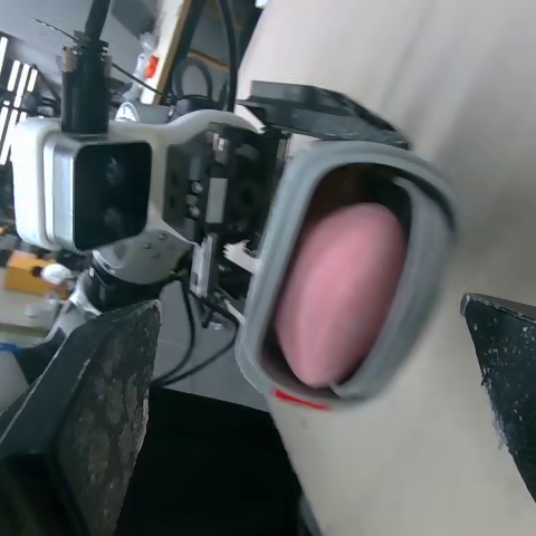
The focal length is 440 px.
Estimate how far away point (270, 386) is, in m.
0.108
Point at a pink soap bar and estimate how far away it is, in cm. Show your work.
Pixel: (337, 290)
Edge pixels: (302, 382), (374, 203)
Apparent size = √((374 - 302)² + (382 - 203)²) = 193 px
True size ≈ 4.4 cm
Distance from the camera = focal length · true size / apparent size = 440 · 4.4 / 193 = 10.0 cm
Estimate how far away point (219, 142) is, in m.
0.174
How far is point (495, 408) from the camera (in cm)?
8.5
